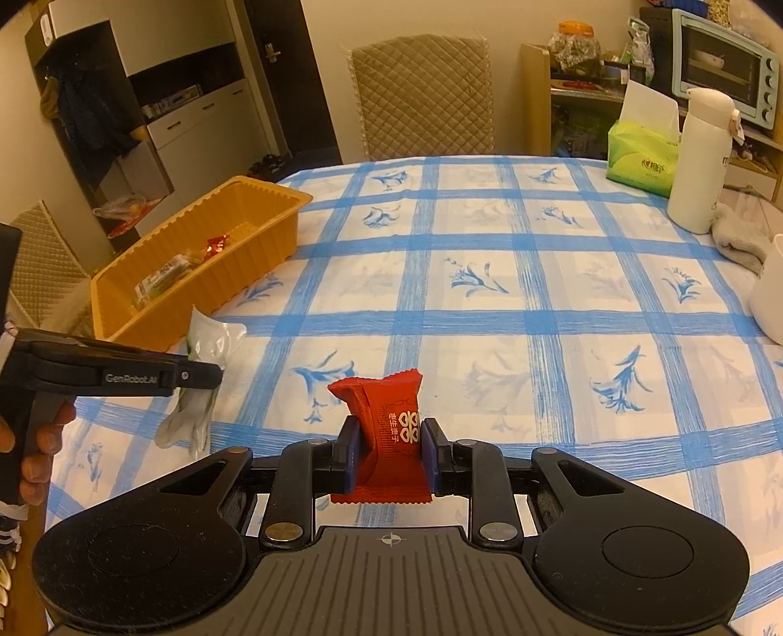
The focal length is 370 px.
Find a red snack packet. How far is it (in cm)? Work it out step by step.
Pixel: (384, 405)
Edges: (376, 379), (381, 502)
Size in the image = √((381 - 376)² + (502 - 379)²) = 123 px
Actual size ≈ 4.9 cm
Distance = focal length · actual size / size in the image = 370 · 4.9 / 123 = 14.7 cm
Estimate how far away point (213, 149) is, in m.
2.146
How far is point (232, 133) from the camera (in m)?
2.316
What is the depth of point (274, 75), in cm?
241.4
